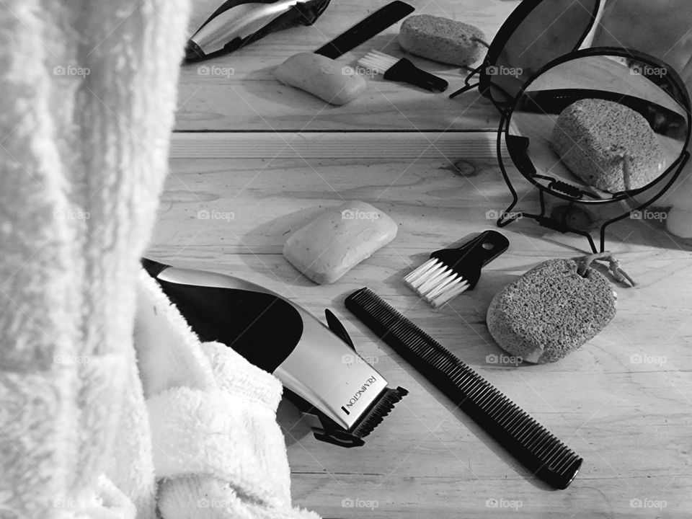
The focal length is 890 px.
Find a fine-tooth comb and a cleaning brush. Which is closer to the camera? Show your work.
Fine-tooth comb: pixel (469, 391), depth: about 50.6 cm
Cleaning brush: pixel (455, 268), depth: about 56.2 cm
Compare the depths: 50.6 < 56.2
Answer: fine-tooth comb
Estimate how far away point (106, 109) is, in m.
0.264
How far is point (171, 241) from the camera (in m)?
0.576
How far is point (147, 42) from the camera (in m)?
0.262
